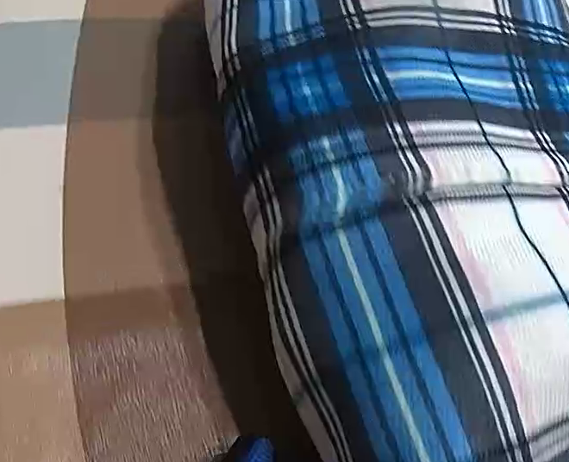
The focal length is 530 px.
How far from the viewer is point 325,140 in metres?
0.103

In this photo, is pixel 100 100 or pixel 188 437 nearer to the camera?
pixel 188 437

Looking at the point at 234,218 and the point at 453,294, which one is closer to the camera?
the point at 453,294

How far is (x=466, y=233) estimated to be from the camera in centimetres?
8.8

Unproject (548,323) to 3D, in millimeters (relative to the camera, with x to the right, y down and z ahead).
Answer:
(44, 15, 80)

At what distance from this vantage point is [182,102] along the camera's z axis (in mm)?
148

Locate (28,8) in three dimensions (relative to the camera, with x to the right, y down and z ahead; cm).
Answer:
(-9.2, -7.6, 15.7)

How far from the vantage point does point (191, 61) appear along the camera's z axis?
0.523ft

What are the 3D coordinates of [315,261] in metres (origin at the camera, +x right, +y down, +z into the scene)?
(0.005, 0.005, 0.092)

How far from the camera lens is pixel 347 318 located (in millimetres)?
86

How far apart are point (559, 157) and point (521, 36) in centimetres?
3.6

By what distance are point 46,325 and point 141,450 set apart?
3.2 centimetres

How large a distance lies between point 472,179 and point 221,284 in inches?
2.29

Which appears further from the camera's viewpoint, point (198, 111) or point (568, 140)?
point (198, 111)

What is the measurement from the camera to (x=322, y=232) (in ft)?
0.307

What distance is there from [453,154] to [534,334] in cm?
3.8

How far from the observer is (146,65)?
153 millimetres

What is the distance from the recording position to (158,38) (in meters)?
0.162

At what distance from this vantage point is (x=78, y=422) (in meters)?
0.092

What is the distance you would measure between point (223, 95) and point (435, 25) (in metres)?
0.052
